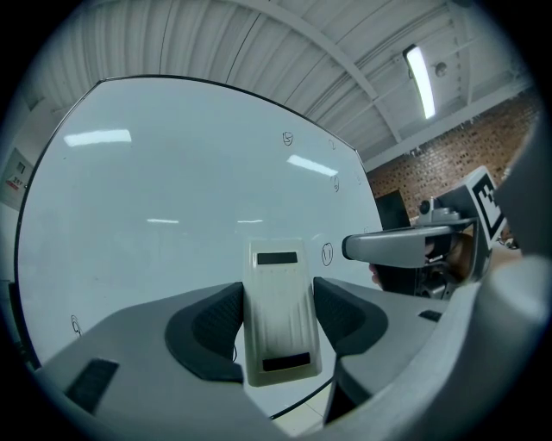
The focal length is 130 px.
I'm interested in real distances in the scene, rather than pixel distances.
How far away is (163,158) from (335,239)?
0.397 m

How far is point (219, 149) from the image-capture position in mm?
212

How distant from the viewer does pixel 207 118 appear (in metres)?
0.210

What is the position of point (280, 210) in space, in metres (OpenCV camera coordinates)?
(0.010, -0.019, 0.252)

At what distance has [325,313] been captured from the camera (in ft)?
0.229

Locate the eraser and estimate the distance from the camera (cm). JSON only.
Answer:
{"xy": [278, 311], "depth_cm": 7.7}

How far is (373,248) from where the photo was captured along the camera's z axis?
99mm

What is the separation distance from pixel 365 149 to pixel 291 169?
2.576 metres

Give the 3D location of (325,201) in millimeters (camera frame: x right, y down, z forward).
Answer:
(134, -50, 334)

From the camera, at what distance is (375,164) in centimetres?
197.4

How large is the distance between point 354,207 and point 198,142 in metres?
0.480

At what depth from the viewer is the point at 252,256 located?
95mm

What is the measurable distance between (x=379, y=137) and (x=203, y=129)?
2.668m

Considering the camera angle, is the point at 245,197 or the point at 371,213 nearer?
the point at 245,197

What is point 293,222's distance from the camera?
261 mm

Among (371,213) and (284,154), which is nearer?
(284,154)

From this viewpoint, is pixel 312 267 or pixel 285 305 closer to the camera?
pixel 285 305

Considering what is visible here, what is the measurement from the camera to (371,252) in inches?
3.98
